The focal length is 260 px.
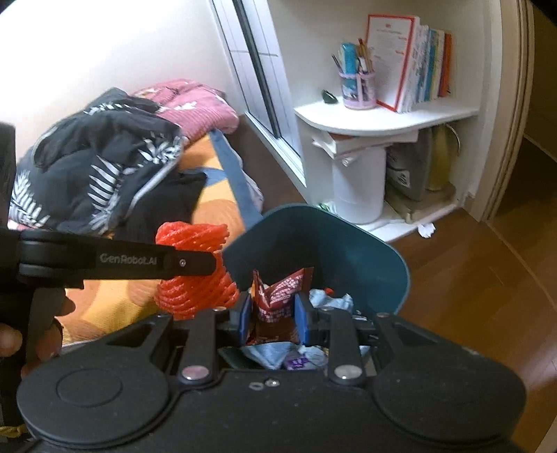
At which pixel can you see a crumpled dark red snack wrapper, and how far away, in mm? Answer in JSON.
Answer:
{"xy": [279, 293], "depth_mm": 133}

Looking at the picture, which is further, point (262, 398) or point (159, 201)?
point (159, 201)

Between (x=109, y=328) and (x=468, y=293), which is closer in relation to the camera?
(x=109, y=328)

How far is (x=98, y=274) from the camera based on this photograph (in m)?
0.097

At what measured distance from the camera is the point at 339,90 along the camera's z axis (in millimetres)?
686

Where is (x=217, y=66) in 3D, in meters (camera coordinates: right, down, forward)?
(-0.392, -1.156, 1.443)

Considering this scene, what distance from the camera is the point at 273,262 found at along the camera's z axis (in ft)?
1.387

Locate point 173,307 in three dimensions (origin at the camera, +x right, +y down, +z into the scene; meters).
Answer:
(-0.081, 0.055, 0.189)

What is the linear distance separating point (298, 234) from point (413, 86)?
1.707 feet

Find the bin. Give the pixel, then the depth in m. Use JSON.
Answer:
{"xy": [348, 244], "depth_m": 0.357}

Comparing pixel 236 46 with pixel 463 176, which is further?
pixel 236 46

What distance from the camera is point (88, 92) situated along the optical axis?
47.13 inches

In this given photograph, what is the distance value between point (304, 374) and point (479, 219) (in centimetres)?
106.4

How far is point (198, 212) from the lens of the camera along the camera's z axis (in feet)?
1.680

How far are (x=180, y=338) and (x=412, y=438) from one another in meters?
0.078

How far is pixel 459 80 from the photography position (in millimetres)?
549

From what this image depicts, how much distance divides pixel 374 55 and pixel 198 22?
4.333ft

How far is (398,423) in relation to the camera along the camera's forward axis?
3.7cm

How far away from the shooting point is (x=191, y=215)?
0.506 metres
